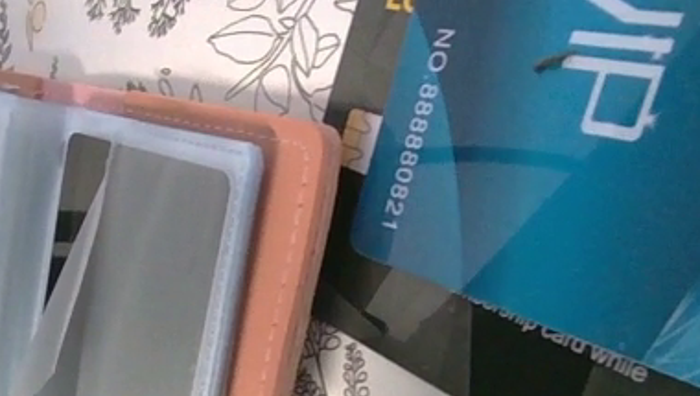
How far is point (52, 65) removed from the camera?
0.18 metres

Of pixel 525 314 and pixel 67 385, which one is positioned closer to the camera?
pixel 525 314

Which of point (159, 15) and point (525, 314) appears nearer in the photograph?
point (525, 314)

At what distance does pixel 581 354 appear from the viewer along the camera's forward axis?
91 millimetres

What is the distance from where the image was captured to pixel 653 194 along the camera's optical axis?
8.8 centimetres

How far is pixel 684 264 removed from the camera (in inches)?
3.35

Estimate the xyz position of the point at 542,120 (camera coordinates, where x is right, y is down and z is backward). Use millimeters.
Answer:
(22, -9, -97)

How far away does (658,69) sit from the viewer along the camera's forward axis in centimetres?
9.0

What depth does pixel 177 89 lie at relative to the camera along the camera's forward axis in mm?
150

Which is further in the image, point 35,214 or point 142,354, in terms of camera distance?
point 35,214

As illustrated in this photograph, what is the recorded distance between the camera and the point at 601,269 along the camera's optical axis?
0.09 meters

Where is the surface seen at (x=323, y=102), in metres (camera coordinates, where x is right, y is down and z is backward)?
(-0.005, -0.014, -0.124)

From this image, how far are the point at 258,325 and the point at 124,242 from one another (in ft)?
0.11

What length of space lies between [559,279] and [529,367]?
11mm

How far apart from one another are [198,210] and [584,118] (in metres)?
0.06

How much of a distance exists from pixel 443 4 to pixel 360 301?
4.1 cm

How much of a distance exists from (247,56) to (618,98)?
2.59 inches

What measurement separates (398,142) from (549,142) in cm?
2.2

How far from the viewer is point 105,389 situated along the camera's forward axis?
13.7cm

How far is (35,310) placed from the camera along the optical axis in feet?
0.52

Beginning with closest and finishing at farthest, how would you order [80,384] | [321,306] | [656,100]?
[656,100]
[321,306]
[80,384]

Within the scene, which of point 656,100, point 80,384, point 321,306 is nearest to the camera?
point 656,100

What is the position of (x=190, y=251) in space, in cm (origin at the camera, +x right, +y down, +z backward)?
(-2.5, 0.8, -12.2)
